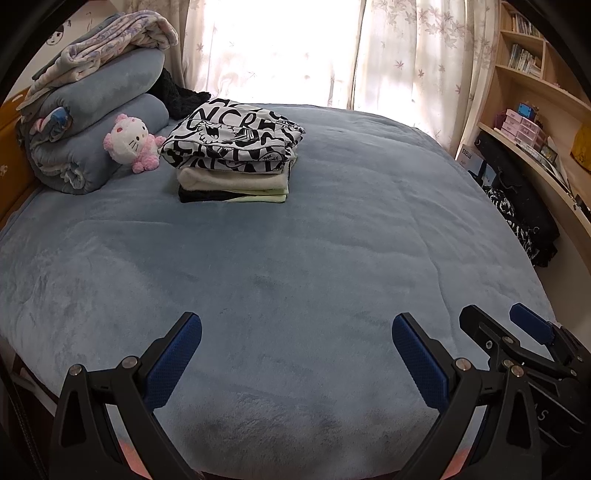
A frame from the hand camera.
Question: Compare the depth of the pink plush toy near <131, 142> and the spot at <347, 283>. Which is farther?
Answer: The pink plush toy near <131, 142>.

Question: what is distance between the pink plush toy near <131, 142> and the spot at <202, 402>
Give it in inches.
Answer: About 28.1 inches.

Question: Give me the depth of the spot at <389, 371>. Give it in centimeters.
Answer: About 24.6 centimeters.

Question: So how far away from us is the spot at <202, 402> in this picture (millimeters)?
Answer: About 207 millimeters.

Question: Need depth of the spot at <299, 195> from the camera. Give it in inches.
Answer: About 20.2 inches.

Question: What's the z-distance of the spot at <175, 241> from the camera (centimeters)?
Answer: About 39.8 centimeters.

